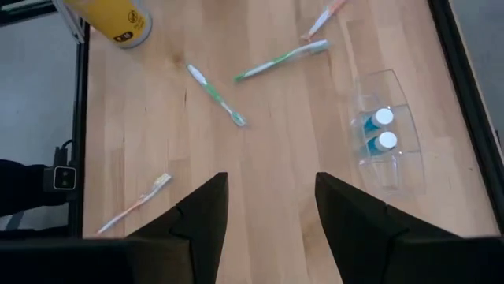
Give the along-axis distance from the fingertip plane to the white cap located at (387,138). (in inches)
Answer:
Approximately 8.8 inches.
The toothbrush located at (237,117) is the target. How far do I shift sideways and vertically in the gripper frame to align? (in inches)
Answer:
Left: 1.4 inches; down: 2.9 inches.
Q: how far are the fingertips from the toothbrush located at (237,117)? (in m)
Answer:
Approximately 0.376 meters.
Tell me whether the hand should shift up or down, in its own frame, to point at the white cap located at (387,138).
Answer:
Down.
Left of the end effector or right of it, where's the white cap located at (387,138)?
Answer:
Right.
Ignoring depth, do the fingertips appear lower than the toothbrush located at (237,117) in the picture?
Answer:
Yes.
